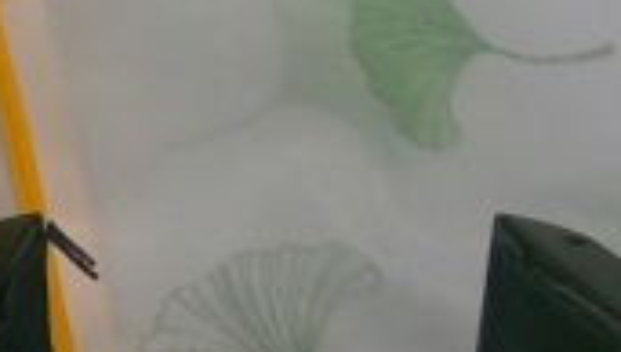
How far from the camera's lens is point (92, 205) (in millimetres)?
163

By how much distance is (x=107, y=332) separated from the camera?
0.15 m

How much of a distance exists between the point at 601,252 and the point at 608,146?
0.09 metres

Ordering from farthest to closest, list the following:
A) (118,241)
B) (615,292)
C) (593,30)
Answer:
(593,30) → (118,241) → (615,292)

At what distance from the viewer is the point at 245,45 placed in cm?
17.7

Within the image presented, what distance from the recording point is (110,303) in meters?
0.16

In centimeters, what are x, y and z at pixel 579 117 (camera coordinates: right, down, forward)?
(5.5, -1.2, 17.7)

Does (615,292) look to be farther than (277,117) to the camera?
No

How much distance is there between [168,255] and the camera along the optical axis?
0.530ft

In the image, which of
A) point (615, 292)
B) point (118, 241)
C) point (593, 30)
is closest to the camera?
point (615, 292)

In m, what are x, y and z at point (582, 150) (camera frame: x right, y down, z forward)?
(0.056, -0.005, 0.175)

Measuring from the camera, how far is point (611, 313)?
8.0cm

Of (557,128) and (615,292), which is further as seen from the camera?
(557,128)

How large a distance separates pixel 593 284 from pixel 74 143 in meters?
0.12

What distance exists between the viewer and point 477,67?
0.586 ft

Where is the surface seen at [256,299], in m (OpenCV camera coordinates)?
(-0.011, 0.025, 0.160)

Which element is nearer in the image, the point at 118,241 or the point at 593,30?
the point at 118,241

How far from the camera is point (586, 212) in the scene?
17.1 cm

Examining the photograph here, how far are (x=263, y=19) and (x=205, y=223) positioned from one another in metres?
0.05

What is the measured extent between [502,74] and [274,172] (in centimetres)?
5.4

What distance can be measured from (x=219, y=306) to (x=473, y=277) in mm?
52

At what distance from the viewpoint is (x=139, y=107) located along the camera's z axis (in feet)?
0.56
